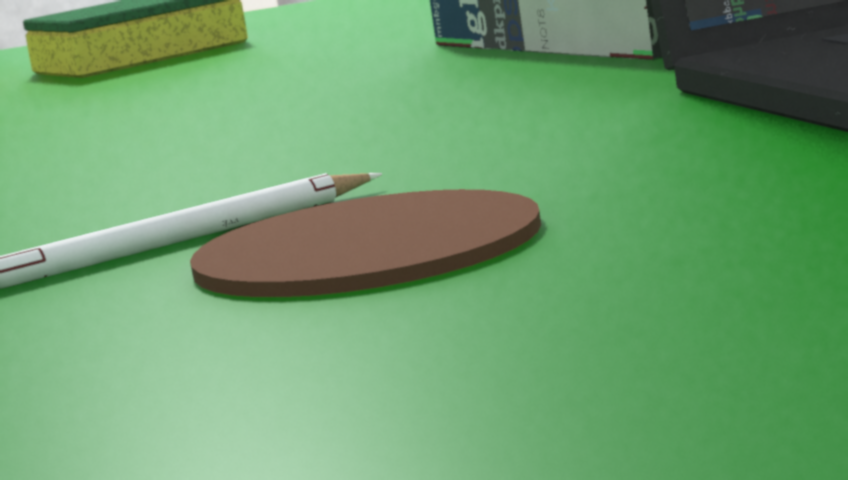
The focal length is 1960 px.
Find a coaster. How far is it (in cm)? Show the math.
Pixel: (365, 243)
Endpoints: (191, 268), (540, 218)
Size in pixels = √((540 − 191)² + (268 − 218)²) = 353 px
True size ≈ 9.1 cm
Depth = focal length × true size ÷ size in pixels = 1960 × 9.1 ÷ 353 = 50.5 cm
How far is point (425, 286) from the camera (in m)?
0.470
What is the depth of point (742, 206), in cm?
50.2
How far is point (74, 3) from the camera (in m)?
4.641
